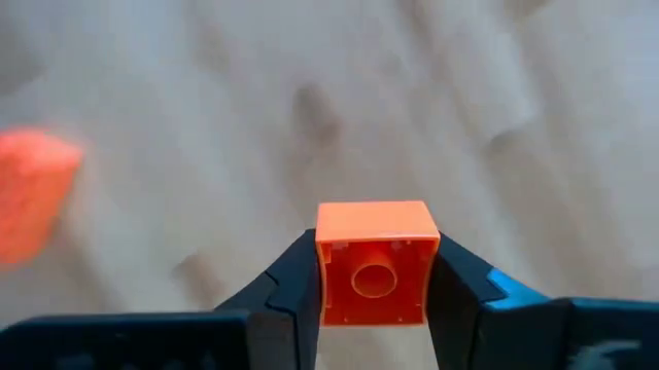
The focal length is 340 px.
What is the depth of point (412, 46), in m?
0.175
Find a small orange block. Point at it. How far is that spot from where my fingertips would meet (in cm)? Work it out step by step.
Where the fingertips would meet: pixel (368, 243), depth ~ 10.9 cm
Small orange block: pixel (376, 235), depth ~ 8.6 cm
Forward = object depth - fingertip depth = 8.6 - 10.9 = -2.3 cm
Right of the fingertips ~ 0.0 cm
Down from the fingertips ~ -0.6 cm
Total distance = sqrt(forward**2 + right**2 + down**2) = sqrt((-2.3)**2 + 0.0**2 + (-0.6)**2) = 2.4 cm
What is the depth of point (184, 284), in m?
0.192
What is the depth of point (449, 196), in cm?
18.4
